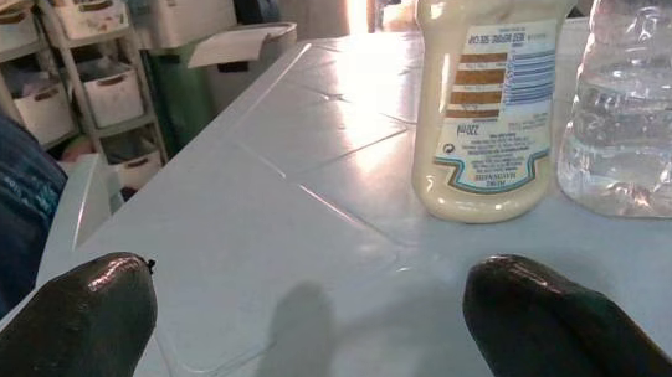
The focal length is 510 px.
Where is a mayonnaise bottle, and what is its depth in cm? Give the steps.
Pixel: (491, 92)
Endpoints: (421, 84), (554, 90)
Size in the image = √((554 − 421)² + (90 − 84)²) = 133 px
True size ≈ 5.3 cm
Distance = focal length × true size / size in the image = 510 × 5.3 / 133 = 20.3 cm
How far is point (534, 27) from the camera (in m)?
0.188
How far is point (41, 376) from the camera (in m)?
0.062
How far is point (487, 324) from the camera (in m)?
0.093
